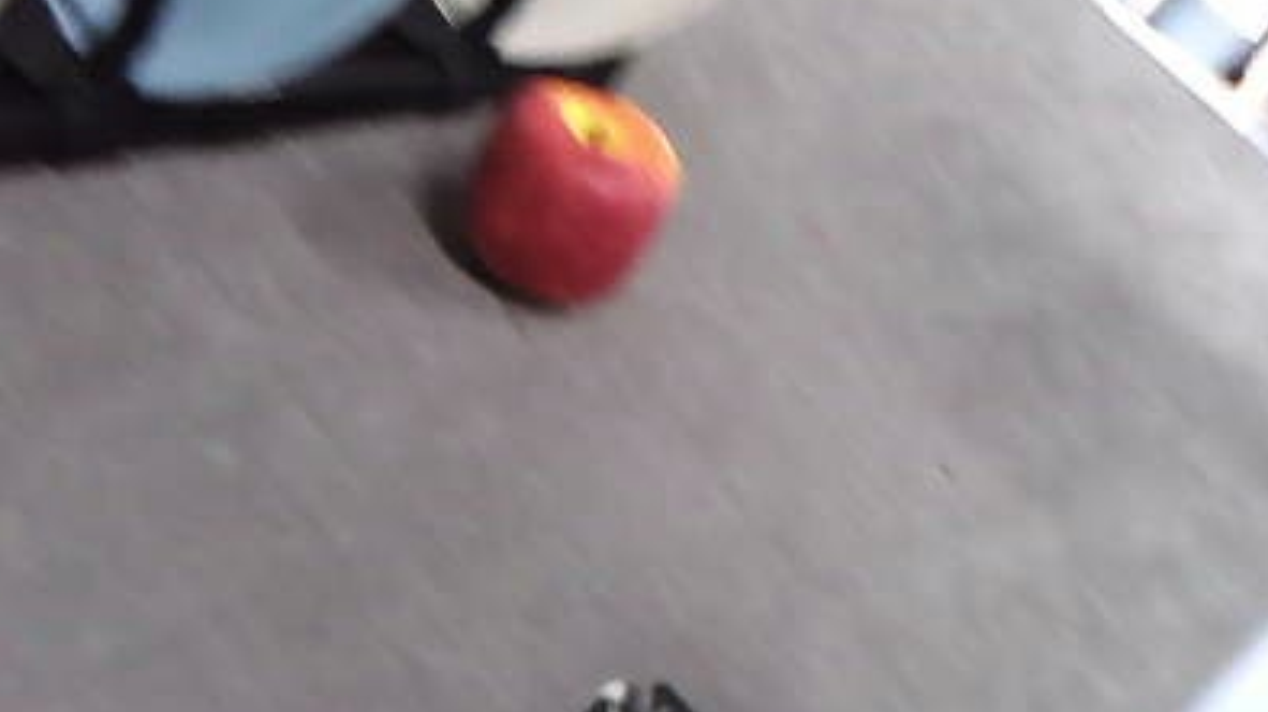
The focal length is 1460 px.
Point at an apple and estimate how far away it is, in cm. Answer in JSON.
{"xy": [571, 191], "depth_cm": 47.3}
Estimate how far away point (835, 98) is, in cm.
72.1
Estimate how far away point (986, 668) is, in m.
0.50
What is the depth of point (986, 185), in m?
0.73
